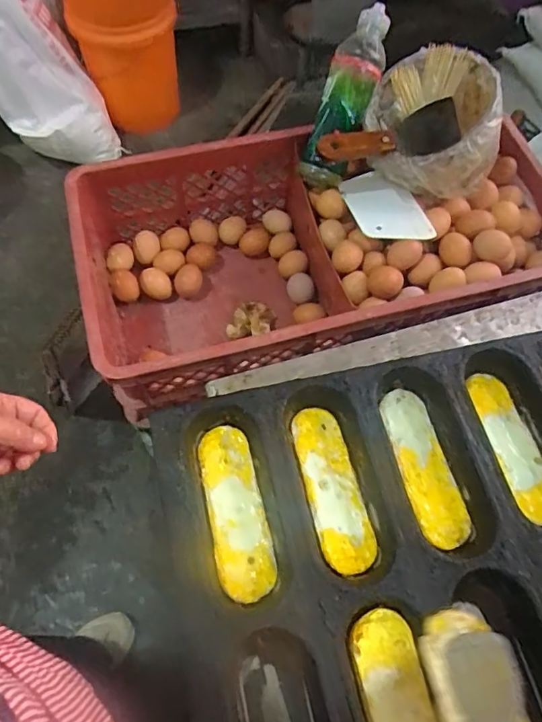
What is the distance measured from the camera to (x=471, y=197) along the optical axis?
0.71m

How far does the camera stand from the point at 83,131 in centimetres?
162.5

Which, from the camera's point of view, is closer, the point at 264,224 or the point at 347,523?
the point at 347,523

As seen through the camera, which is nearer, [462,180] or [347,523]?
[347,523]

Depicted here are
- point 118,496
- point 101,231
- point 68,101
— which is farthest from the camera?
point 68,101

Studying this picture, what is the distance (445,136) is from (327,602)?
2.114ft

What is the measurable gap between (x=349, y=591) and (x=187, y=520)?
151 mm

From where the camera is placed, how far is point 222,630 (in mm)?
432

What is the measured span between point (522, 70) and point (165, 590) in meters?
1.85

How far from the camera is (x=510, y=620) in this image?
0.45m

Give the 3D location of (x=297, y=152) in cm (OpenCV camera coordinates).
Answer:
(4.1, -31.7, 79.0)

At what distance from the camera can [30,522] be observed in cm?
121.8

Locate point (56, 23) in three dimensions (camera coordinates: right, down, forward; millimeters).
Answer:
(-597, -942, 1445)

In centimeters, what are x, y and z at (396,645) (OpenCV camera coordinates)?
(10.6, 23.9, 43.7)

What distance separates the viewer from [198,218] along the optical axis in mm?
855

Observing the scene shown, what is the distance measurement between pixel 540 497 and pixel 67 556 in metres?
1.03

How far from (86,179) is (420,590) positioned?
2.121 ft

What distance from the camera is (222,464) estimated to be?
510 millimetres

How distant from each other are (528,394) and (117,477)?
102.1 centimetres

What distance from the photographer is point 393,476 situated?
47.1cm

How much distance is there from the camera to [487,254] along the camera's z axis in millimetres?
687

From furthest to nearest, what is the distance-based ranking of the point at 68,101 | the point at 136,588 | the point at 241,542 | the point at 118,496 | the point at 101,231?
1. the point at 68,101
2. the point at 118,496
3. the point at 136,588
4. the point at 101,231
5. the point at 241,542
